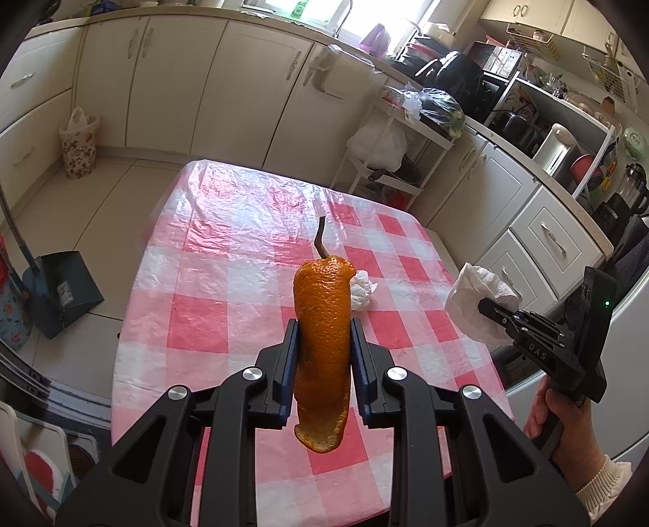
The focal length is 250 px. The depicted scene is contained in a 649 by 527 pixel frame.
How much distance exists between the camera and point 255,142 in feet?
3.369

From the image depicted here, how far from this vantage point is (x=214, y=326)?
0.209 meters

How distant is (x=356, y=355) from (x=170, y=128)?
4.027 feet

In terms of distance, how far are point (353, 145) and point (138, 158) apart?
3.465 feet

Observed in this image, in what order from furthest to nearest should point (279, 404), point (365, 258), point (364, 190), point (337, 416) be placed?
1. point (364, 190)
2. point (365, 258)
3. point (337, 416)
4. point (279, 404)

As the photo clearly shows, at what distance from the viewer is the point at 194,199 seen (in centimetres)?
30.7

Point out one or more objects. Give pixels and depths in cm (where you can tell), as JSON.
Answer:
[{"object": "white paper towel", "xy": [475, 300], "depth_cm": 22.6}, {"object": "checked table", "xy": [227, 284], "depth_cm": 24.6}, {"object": "small crumpled tissue", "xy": [362, 290], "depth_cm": 29.2}, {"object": "dustpan", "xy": [61, 292]}]

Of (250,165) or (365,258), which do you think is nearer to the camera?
(365,258)

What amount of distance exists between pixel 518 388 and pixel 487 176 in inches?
31.28

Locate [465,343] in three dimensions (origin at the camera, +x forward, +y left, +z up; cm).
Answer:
(33.6, -22.6, -12.7)

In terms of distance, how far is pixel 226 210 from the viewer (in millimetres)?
321

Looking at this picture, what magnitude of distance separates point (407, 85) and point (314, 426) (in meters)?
1.084

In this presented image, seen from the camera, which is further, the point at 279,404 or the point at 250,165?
the point at 250,165

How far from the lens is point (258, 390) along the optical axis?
75 mm

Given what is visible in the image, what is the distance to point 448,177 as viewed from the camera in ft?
3.313

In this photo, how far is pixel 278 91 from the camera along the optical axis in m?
0.864

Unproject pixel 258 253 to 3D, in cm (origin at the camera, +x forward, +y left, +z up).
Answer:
(29.6, 7.7, 1.3)

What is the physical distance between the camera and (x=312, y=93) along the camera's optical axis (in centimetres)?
88.6
